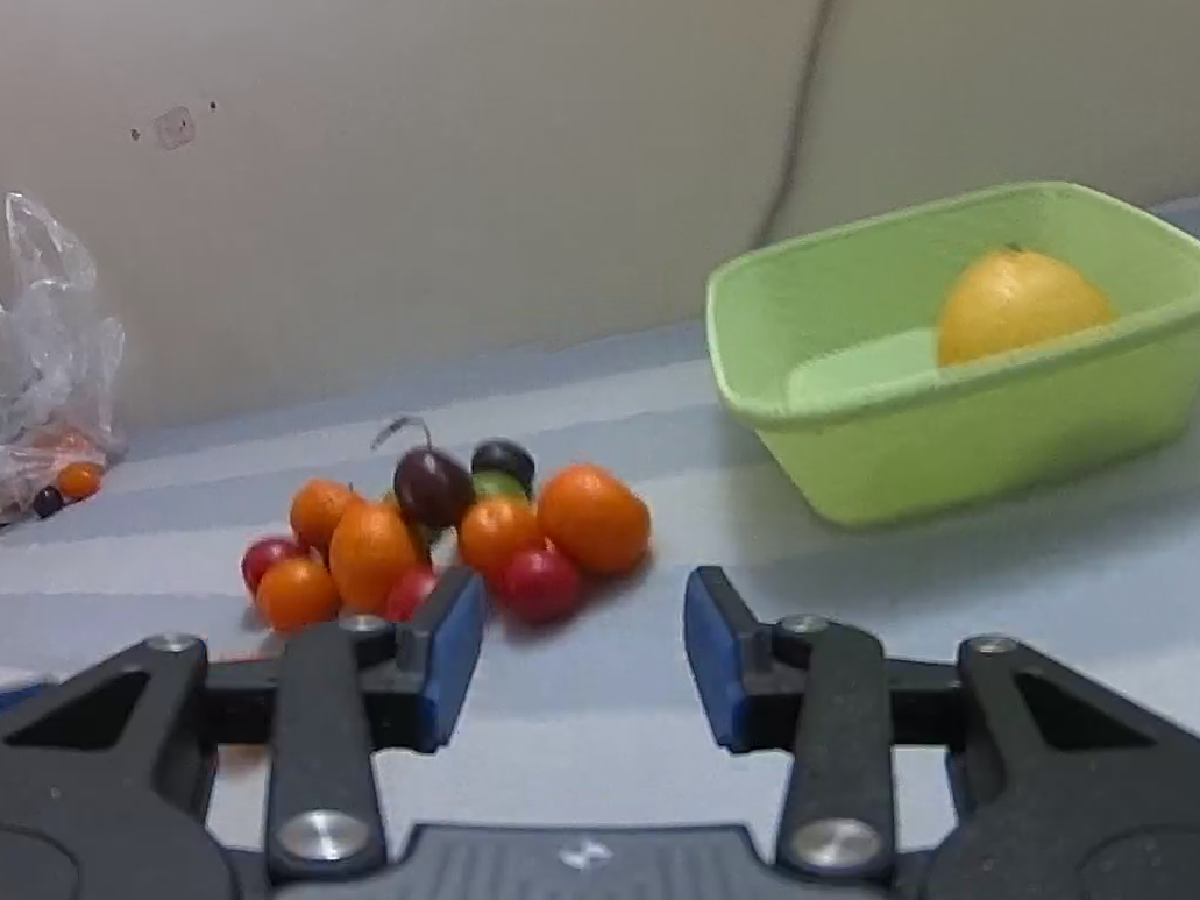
If someone viewed this photo upside down, would the orange fruit seen at column 596, row 519 look higher than the yellow lemon-like fruit seen at column 1016, row 299 to them? yes
Is the x-value of the yellow lemon-like fruit seen at column 1016, row 299 larger than that of the orange fruit seen at column 596, row 519 in the image? yes
If the orange fruit seen at column 596, row 519 is pushed straight away from the yellow lemon-like fruit seen at column 1016, row 299, which way does the orange fruit seen at column 596, row 519 slide in the image, left or right? left
